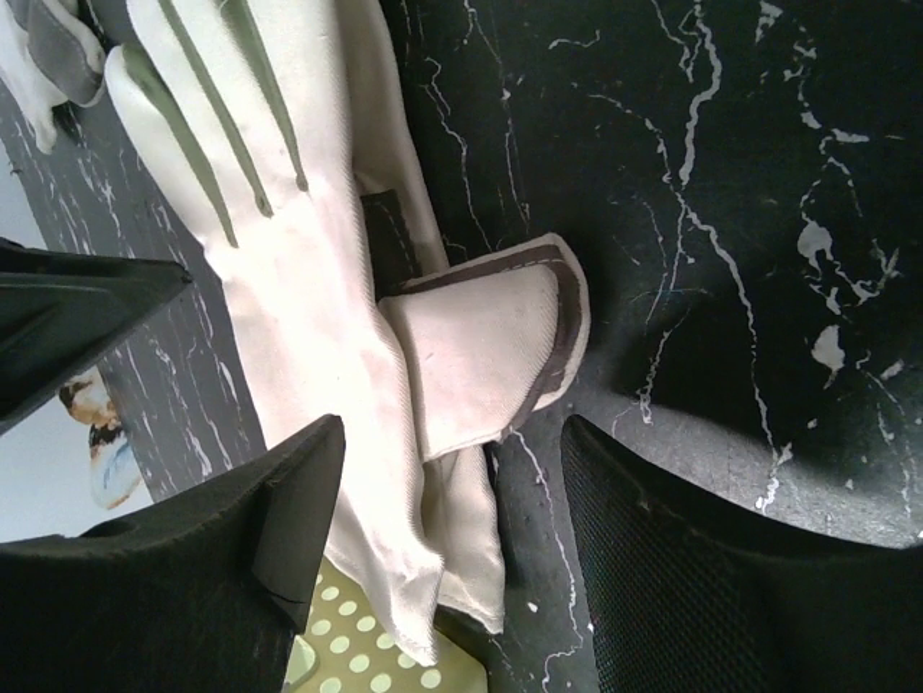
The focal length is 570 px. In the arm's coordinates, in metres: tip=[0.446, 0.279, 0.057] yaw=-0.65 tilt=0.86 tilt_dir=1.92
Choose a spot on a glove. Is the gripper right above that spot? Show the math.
Glove: pixel (52, 58)
Where the gripper would land: (472, 416)
Gap right in the image ≈ -0.319 m
Gap up in the image ≈ 0.096 m
Image right, in the arm's axes = (cos(yaw), sin(yaw)) = (cos(-0.65), sin(-0.65)) = (0.796, -0.605)
Image up, in the arm's axes = (-sin(yaw), cos(yaw)) = (0.605, 0.796)
Move = gap right × image right + gap up × image up = -0.319 × (0.796, -0.605) + 0.096 × (0.605, 0.796) = (-0.196, 0.269) m
New position = tip + move = (0.446, 0.279) + (-0.196, 0.269) = (0.250, 0.548) m
Distance to move = √((-0.196)² + 0.269²) = 0.333 m
Lined up (within 0.02 m)? 0.333 ≥ 0.02, so no
